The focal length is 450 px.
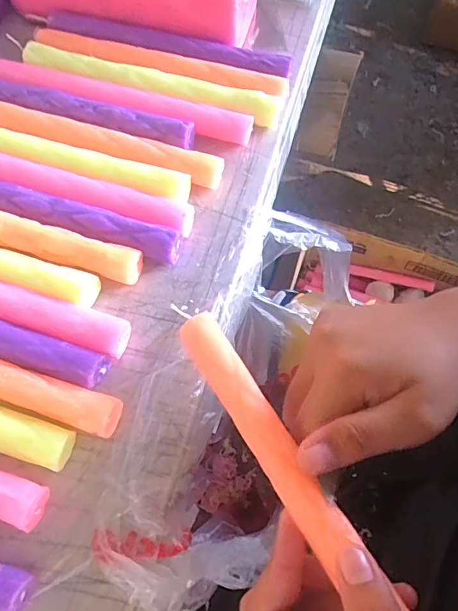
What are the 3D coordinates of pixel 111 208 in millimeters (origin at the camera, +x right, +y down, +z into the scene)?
(-75, -61, 289)

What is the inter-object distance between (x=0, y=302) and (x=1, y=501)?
0.350 feet

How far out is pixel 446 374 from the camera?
0.21 meters

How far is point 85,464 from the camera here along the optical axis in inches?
9.72

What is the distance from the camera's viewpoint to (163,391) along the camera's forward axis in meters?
0.26

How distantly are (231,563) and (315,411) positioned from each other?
0.14 m

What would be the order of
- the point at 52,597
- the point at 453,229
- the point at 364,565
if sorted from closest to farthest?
the point at 364,565, the point at 52,597, the point at 453,229

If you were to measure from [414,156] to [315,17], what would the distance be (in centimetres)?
100.1

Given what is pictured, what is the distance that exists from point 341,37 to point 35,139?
4.767 feet

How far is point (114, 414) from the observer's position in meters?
0.24

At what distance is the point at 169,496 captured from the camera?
0.25 metres

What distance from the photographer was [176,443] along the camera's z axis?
0.833ft

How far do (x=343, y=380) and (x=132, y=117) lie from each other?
23.1 centimetres

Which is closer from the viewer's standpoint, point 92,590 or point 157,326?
point 92,590

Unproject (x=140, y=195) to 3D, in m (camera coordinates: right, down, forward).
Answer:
(-0.057, -0.071, 0.292)

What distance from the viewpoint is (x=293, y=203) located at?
1186 millimetres

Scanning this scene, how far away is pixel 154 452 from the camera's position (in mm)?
250

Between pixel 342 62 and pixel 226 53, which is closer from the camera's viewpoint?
pixel 226 53

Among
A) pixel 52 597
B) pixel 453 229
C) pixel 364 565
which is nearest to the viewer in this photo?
pixel 364 565

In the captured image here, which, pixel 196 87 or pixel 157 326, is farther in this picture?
pixel 196 87

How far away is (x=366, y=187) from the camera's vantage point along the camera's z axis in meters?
1.23

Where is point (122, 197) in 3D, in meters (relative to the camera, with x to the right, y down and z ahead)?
(-0.068, -0.069, 0.291)

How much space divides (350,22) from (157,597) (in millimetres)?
1666
